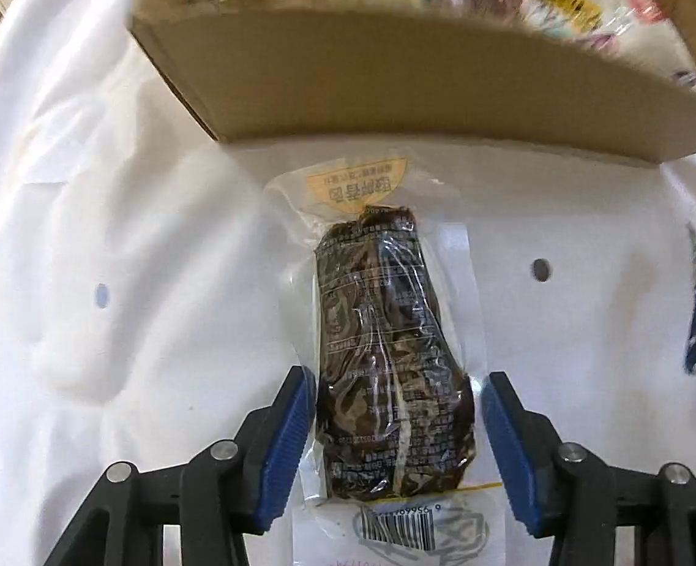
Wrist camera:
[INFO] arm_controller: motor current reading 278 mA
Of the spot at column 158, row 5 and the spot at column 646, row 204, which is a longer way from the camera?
The spot at column 646, row 204 is further away.
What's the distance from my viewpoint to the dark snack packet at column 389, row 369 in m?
That's 0.108 m.
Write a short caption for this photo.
A robot gripper closes in on a vacuum-sealed snack beside a cardboard box.
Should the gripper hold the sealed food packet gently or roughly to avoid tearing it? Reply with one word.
Gently
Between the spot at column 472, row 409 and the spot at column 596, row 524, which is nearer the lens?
The spot at column 596, row 524.
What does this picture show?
A black and blue gripper is positioned around a clear sealed packet of dark brown food on a white cloth, with a cardboard box of other packets behind it.
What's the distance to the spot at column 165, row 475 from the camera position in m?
0.073 m from the camera.
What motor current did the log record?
278 mA
